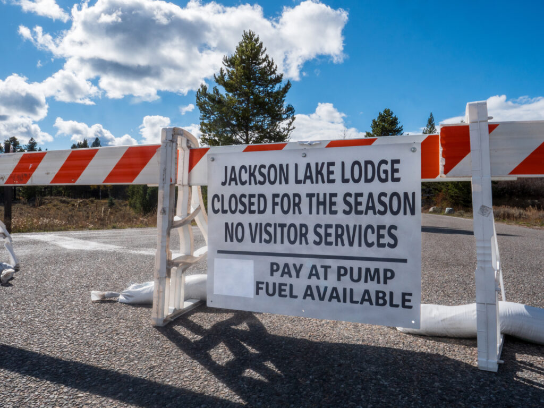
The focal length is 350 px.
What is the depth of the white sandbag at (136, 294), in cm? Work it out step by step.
Edge pixels: (119, 294), (153, 294)
Physical size ≈ 32.0 cm
Size in pixels = 153 - 119 = 34 px
Depth = focal length × physical size / size in pixels = 350 × 32.0 / 34 = 329.4 cm
